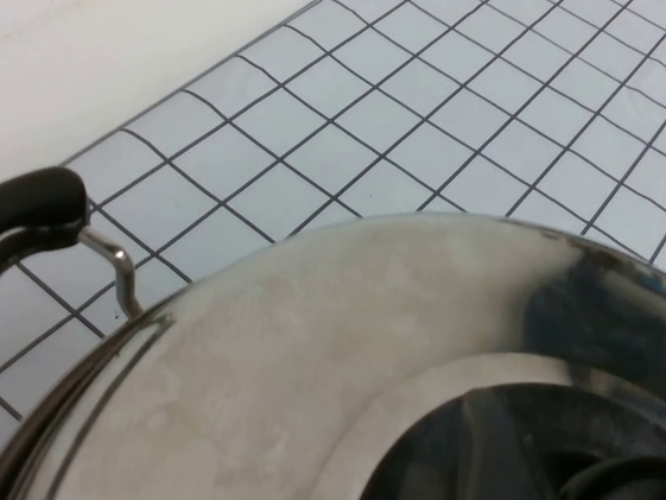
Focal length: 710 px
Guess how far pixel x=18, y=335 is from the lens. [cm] 31.4cm
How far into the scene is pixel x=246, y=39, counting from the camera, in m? 0.475m
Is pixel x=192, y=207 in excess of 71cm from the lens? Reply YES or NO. NO
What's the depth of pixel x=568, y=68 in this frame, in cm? 51.0cm
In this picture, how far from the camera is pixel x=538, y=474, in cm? 8.5cm
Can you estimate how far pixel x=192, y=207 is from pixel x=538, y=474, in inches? 12.4in
